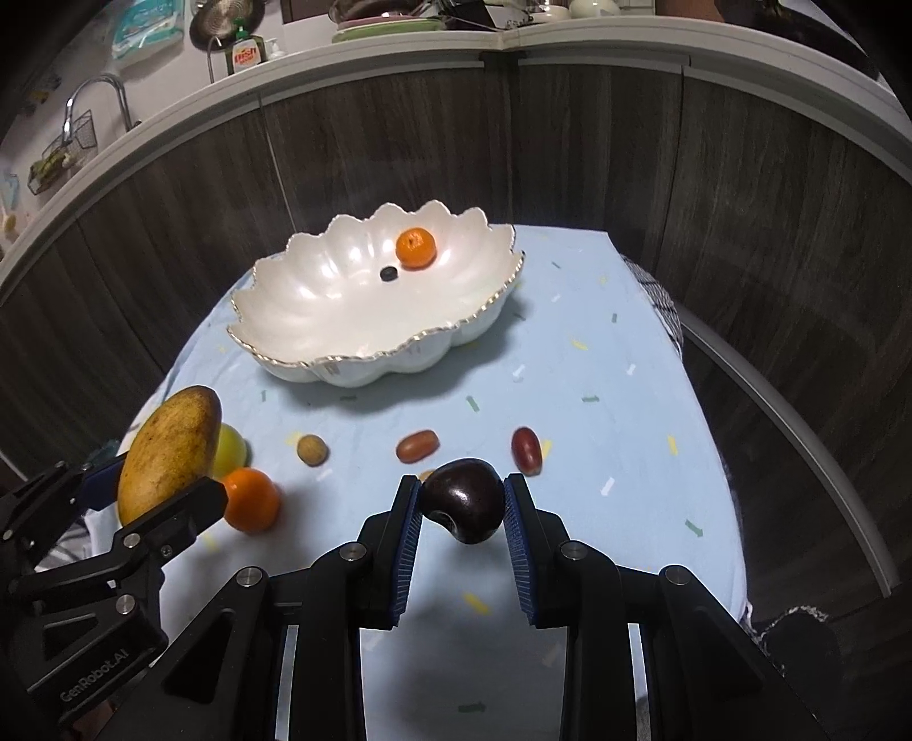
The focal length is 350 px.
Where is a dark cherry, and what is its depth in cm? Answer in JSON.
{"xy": [463, 495], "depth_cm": 10.6}
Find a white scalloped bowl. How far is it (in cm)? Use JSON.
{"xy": [318, 314], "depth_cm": 35.5}
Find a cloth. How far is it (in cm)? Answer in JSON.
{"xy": [577, 361], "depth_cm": 28.3}
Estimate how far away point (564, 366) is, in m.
0.281
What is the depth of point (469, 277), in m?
0.358
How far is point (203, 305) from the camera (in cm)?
52.3
